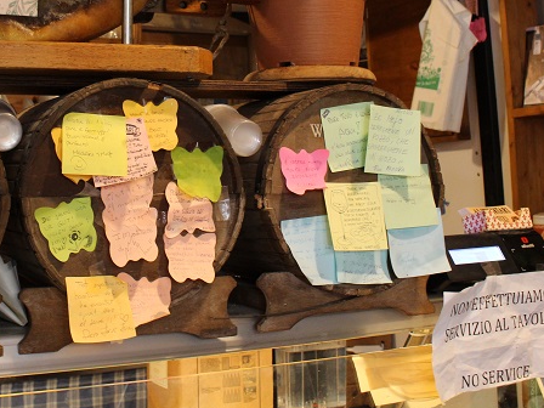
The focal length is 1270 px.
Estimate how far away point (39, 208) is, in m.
1.493
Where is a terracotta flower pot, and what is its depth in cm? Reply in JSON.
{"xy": [309, 16], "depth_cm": 172.0}
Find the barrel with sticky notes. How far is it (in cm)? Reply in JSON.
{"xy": [123, 208], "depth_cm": 152.6}
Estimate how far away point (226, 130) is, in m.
1.628
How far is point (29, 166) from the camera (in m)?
1.491
